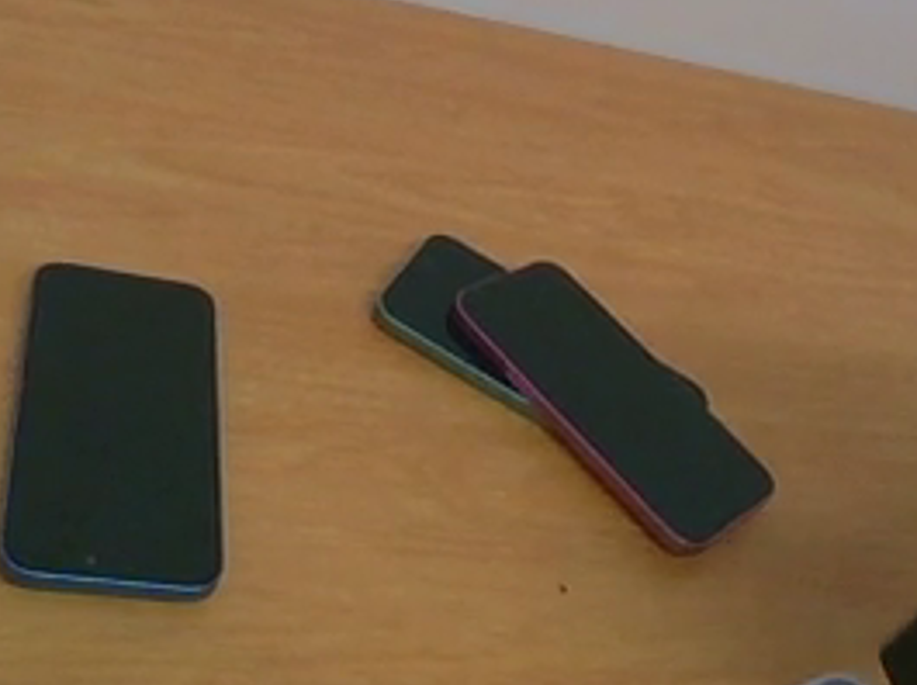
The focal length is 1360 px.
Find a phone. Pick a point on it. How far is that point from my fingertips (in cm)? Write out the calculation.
Where the fingertips would meet: pixel (503, 649), depth ≈ 9.5 cm
Phone: pixel (115, 423), depth ≈ 47.1 cm
Forward = object depth - fingertip depth = 47.1 - 9.5 = 37.6 cm
Right of the fingertips ≈ -13.2 cm
Down from the fingertips ≈ 5.4 cm
Distance = sqrt(forward^2 + right^2 + down^2) = sqrt(37.6^2 + (-13.2)^2 + 5.4^2) = 40.2 cm
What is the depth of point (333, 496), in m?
0.492
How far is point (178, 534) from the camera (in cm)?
44.5
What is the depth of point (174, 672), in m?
0.414
